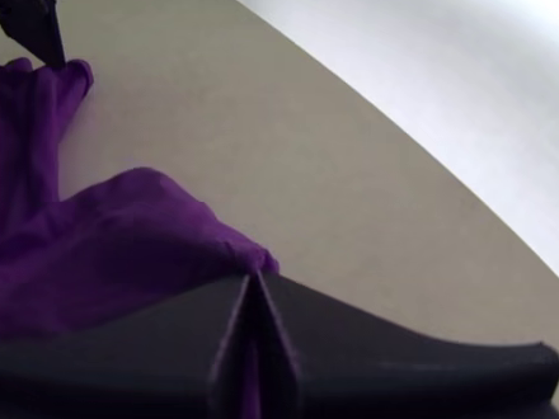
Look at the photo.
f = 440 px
When pixel (376, 403) and pixel (337, 117) are compared by distance to the camera, the closer is pixel (376, 403).
In this image, the depth of pixel (299, 84) is roughly 45.5 cm.
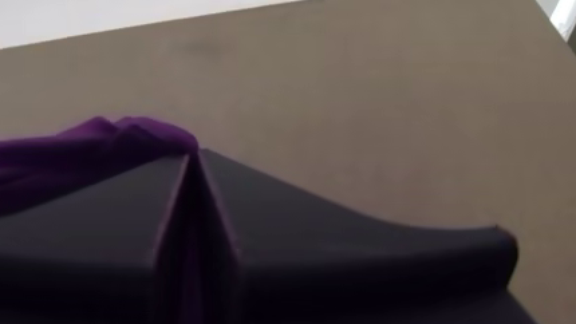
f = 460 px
In this image, the depth of pixel (513, 38) is roughly 35.7 cm.
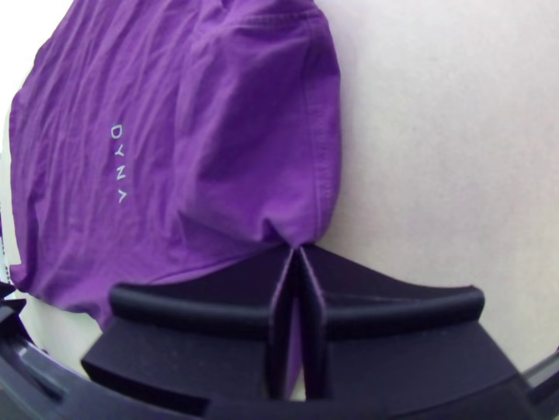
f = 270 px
In this image, the depth of pixel (91, 102) is roughly 17.7 cm.
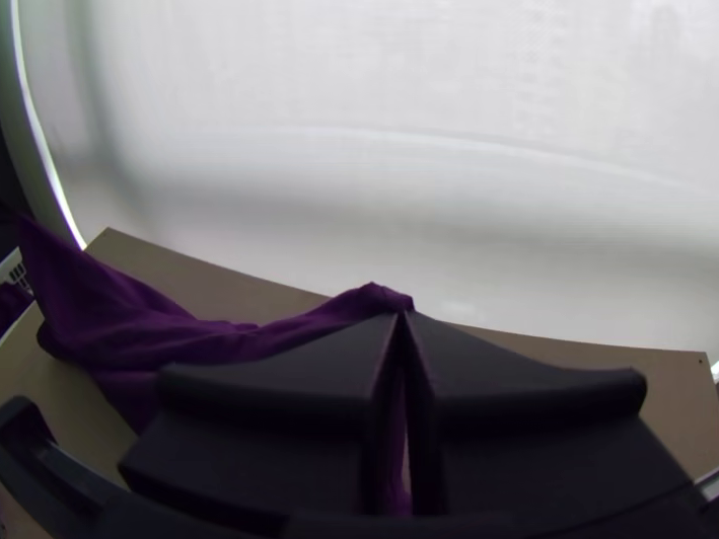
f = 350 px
In this image, the depth of pixel (633, 183) is roughly 31.6 cm.
